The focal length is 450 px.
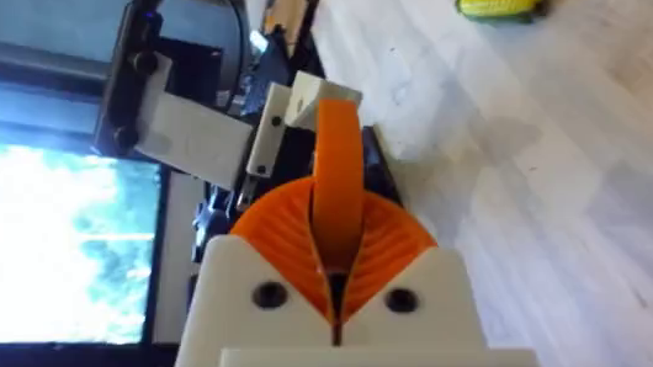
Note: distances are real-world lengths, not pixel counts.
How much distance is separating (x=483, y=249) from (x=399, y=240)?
9.53 inches

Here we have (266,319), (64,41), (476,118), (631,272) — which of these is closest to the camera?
(266,319)

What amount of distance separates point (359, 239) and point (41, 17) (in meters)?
3.96

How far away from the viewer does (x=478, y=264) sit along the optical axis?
386mm

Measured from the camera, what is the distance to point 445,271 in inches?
6.12

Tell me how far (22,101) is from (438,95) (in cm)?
405.2

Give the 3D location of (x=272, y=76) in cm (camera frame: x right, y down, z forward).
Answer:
(-13.7, -27.3, 115.4)

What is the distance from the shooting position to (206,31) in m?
3.55

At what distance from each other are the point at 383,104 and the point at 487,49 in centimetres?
20.8

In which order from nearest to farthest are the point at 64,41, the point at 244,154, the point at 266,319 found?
the point at 266,319, the point at 244,154, the point at 64,41

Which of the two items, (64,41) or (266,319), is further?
(64,41)

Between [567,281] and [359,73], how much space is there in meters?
0.49

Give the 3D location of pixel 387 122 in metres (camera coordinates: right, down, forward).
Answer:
(0.080, -0.080, 0.595)

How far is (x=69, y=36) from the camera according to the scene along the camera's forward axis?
3.42 m

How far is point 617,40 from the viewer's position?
0.30 meters

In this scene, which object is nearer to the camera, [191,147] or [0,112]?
[191,147]

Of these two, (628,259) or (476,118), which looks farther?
(476,118)

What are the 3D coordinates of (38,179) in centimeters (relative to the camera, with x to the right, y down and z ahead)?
(-241.0, -3.6, 376.4)

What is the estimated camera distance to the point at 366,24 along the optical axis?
28.33 inches

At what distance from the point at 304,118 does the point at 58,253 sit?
4.05m

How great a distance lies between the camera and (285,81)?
1.06 m

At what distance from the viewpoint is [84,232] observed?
3.80 meters

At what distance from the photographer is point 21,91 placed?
3545mm
